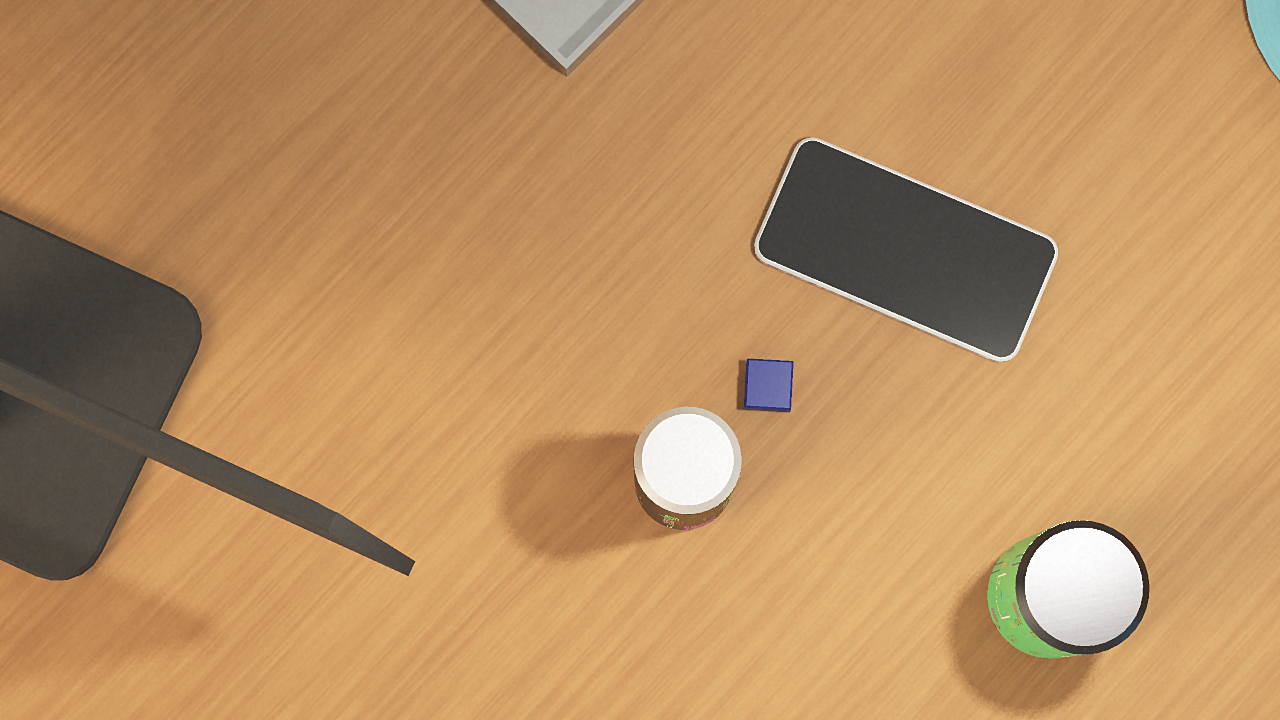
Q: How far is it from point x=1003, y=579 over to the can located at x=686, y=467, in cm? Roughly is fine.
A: Straight line: 18 centimeters.
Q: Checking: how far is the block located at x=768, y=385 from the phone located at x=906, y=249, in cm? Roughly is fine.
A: Straight line: 11 centimeters.
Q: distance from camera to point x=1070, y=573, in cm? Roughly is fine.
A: Estimated at 137 centimeters.
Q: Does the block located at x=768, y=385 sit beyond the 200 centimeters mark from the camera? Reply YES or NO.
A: NO.
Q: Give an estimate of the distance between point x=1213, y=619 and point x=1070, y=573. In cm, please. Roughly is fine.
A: Straight line: 16 centimeters.
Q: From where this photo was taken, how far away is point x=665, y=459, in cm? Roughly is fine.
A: Around 137 centimeters.
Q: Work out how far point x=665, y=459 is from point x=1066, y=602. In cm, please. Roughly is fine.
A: Just about 21 centimeters.
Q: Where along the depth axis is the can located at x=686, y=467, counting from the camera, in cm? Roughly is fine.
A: About 137 centimeters.
